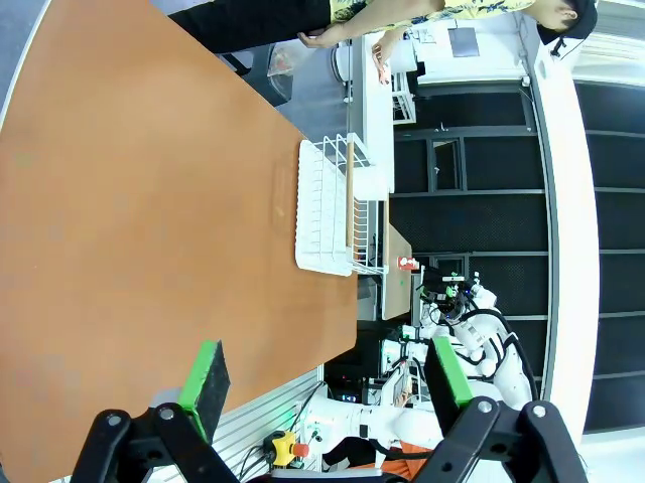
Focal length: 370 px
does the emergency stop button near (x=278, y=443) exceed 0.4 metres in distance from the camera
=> yep
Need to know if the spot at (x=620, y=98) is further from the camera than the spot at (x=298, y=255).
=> yep
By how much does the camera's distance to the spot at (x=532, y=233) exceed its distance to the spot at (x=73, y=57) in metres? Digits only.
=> 4.0
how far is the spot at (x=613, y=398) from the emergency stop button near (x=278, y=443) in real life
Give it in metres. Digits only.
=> 5.1
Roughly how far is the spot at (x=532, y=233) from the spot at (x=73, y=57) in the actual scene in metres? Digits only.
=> 5.1
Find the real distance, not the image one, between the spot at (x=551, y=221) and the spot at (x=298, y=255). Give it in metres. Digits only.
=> 4.5
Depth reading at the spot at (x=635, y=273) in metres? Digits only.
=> 3.6
